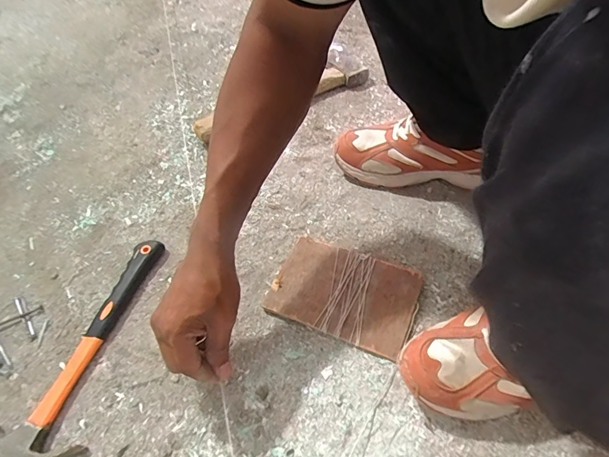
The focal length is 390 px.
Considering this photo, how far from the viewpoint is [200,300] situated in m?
0.370

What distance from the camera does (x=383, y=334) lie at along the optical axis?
1.564ft

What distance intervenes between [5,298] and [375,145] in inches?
22.49

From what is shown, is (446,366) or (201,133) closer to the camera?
(446,366)

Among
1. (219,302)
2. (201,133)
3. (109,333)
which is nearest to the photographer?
(219,302)

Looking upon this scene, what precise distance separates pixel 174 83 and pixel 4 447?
64.2 cm

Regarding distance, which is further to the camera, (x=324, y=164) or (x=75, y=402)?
(x=324, y=164)

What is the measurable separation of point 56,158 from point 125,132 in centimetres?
12.8

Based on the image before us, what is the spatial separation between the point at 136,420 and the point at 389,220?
1.359ft

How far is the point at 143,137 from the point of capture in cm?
71.2

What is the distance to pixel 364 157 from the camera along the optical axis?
591mm

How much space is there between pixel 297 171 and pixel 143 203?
0.253 m

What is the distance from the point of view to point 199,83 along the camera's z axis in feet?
2.591

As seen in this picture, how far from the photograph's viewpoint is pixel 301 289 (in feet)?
1.678

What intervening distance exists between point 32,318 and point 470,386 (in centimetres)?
54.7

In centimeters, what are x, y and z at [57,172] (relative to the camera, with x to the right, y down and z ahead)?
(-42.9, -9.7, 67.7)

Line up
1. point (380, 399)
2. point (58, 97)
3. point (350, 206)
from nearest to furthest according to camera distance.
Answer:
1. point (380, 399)
2. point (350, 206)
3. point (58, 97)

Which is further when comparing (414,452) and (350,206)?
(350,206)

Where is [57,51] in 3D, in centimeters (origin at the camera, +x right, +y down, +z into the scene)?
(-56.2, -40.2, 88.5)

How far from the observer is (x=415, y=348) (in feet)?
1.386

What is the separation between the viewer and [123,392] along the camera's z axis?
46.3 cm

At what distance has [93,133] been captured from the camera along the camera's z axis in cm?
72.9

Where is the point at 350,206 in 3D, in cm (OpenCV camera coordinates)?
(7.1, -3.4, 59.7)
